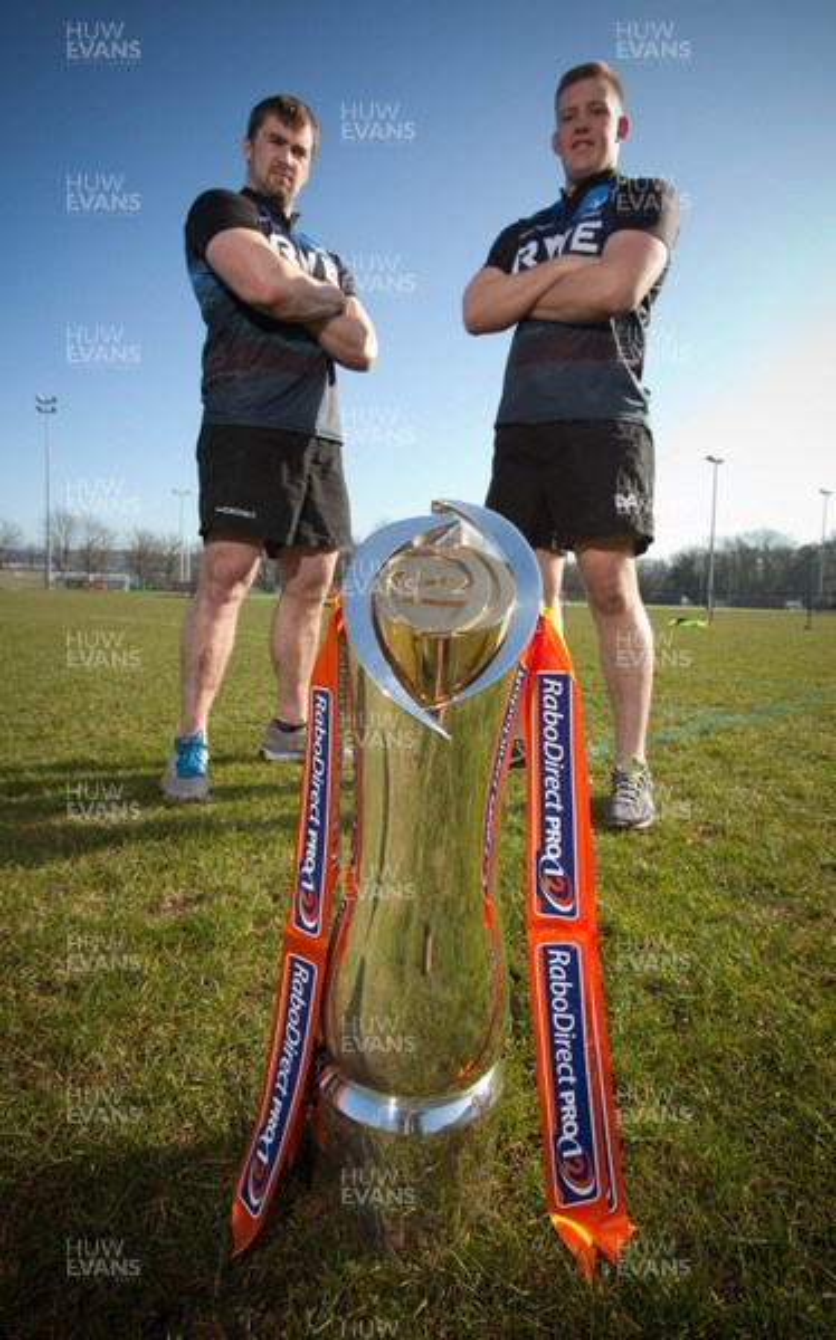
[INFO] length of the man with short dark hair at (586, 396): 164.7 centimetres.
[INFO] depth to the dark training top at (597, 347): 190.2 centimetres.
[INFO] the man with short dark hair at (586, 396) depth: 189.4 centimetres.
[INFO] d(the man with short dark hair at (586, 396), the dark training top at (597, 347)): 11.3 centimetres.
